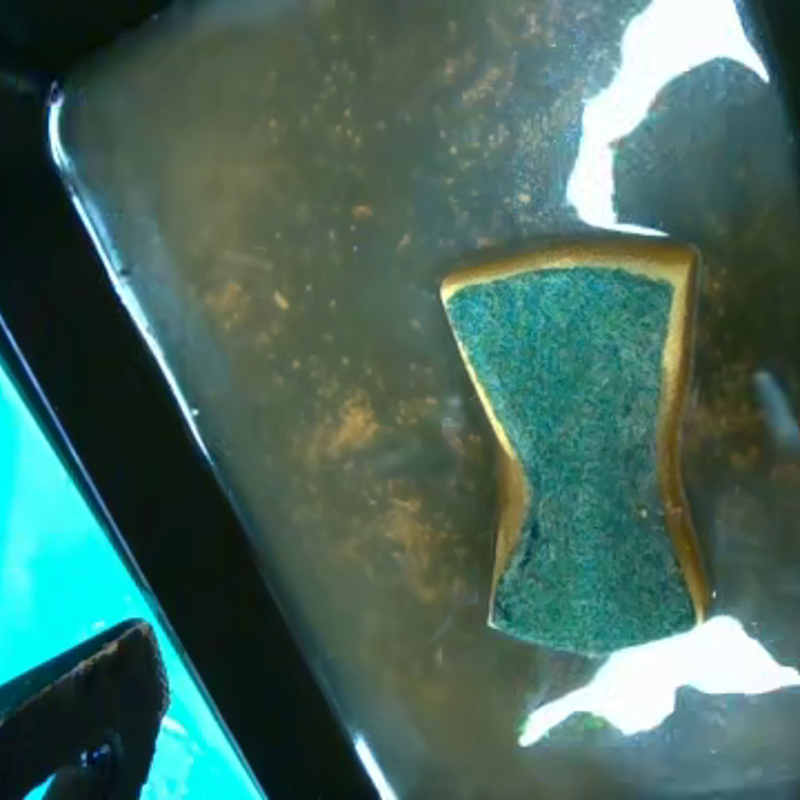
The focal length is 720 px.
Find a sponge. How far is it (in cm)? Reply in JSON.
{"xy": [570, 314], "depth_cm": 15.1}
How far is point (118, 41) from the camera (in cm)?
17.7
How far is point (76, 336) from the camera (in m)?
0.18
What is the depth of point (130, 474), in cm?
18.7
